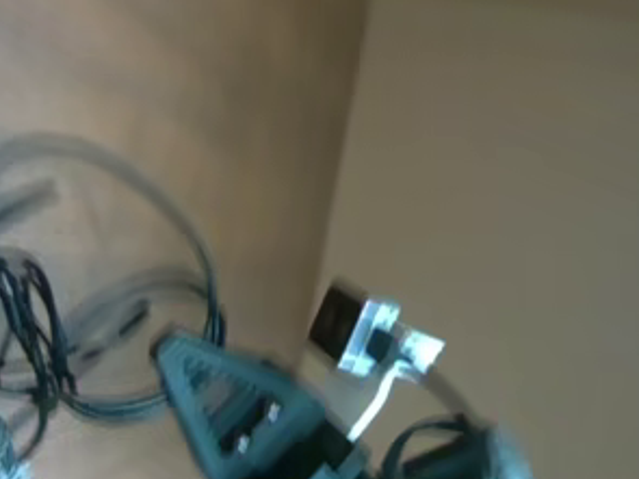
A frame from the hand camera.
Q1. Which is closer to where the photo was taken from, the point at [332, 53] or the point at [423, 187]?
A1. The point at [332, 53].

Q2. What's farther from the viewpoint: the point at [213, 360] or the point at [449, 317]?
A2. The point at [449, 317].

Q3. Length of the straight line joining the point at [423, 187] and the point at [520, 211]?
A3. 138 mm.

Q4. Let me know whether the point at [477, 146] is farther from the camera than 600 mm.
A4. Yes.

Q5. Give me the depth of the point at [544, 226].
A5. 935 mm.

